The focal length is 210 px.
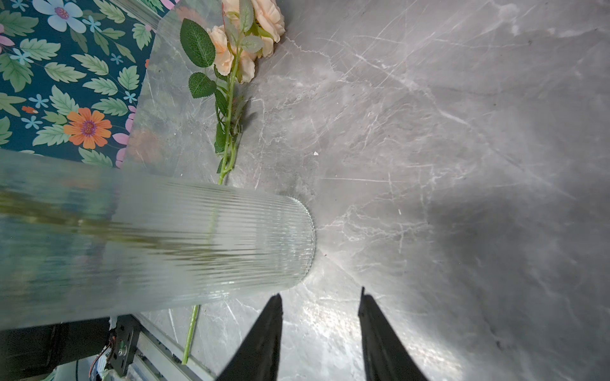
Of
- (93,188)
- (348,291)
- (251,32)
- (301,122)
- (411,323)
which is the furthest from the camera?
(251,32)

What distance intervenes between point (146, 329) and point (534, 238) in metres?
0.487

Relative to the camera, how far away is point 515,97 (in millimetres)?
140

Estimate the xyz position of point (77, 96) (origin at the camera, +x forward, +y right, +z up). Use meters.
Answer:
(0.578, -0.655, 0.223)

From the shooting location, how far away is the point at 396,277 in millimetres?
157

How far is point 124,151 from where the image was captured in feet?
2.141

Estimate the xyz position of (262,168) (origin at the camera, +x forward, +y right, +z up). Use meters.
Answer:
(0.264, -0.069, 0.019)

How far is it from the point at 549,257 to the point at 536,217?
2.1cm

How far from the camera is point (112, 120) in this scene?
63.3 centimetres

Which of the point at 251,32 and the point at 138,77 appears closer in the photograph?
the point at 251,32

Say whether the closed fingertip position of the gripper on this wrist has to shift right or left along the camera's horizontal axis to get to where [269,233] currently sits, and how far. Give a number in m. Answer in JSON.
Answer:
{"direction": "left", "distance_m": 0.037}

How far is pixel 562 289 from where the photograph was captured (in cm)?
11.2

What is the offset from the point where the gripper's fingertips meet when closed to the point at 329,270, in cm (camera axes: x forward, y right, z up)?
(9.3, 1.1, -2.1)

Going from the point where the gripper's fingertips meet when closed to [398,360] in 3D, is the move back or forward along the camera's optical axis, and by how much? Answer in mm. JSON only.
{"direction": "back", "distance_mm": 34}

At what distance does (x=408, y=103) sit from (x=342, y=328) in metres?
0.181

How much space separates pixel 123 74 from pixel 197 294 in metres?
0.830

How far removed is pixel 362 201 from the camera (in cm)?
18.3

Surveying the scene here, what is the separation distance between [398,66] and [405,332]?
199mm

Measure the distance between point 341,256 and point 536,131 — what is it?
0.153 meters

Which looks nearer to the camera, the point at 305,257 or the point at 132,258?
the point at 132,258

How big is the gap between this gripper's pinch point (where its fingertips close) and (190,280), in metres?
0.083

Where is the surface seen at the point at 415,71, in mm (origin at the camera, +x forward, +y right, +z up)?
(181, 82, 89)

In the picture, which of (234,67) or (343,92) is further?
(234,67)

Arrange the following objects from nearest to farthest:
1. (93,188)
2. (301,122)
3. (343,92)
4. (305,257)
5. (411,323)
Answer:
1. (93,188)
2. (411,323)
3. (305,257)
4. (343,92)
5. (301,122)

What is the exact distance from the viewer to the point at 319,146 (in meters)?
0.221

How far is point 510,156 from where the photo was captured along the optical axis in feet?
0.443

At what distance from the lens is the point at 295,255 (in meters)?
0.185
